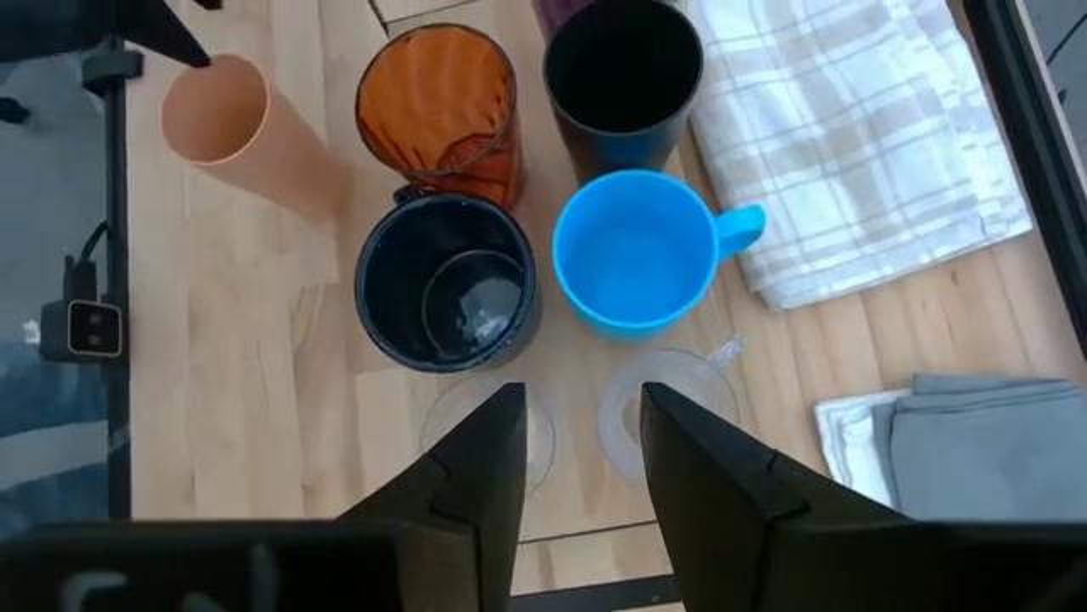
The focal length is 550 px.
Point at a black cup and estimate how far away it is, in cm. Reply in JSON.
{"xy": [620, 68], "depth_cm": 30.7}
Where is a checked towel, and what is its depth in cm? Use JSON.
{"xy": [850, 138], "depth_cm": 38.4}
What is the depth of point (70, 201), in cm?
151.6
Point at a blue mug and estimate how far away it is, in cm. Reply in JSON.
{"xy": [637, 255], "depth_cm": 36.9}
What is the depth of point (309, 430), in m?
0.433
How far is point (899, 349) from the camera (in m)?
0.389
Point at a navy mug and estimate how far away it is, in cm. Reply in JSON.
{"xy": [445, 279], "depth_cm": 39.0}
